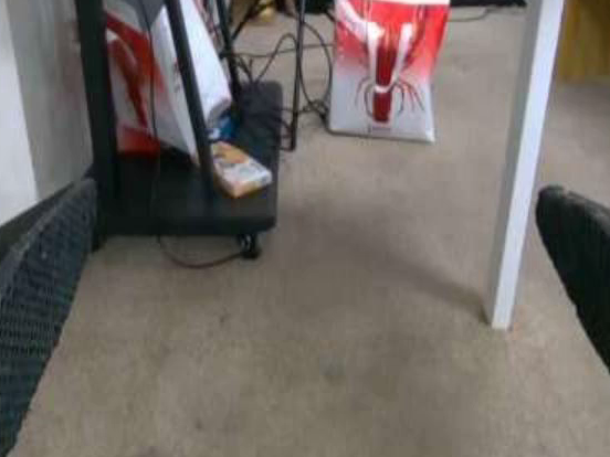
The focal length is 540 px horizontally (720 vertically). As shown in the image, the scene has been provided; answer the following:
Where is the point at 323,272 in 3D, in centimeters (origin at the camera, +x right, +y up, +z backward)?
(3.3, -6.1, -103.8)

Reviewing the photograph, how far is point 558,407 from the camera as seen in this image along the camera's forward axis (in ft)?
2.583

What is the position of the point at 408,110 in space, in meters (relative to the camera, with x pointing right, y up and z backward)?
(0.279, 0.242, -1.465)

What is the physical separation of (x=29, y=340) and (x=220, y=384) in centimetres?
75.8

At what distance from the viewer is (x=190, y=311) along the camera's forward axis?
937 millimetres

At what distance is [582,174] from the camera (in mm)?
1370

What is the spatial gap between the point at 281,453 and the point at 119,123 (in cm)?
72.2

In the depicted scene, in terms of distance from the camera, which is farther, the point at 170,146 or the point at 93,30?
the point at 170,146

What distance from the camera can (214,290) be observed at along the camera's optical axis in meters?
0.987

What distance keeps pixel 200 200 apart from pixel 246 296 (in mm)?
195

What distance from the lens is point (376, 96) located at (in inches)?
57.21

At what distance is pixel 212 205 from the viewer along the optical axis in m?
1.056

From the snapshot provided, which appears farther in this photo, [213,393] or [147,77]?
[147,77]

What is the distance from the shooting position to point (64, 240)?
9.5cm

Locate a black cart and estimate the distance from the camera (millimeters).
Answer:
(179, 184), 1109 millimeters

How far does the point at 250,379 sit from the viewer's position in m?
0.828

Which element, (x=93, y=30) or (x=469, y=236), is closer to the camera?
(x=93, y=30)

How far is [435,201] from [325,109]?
0.542 meters
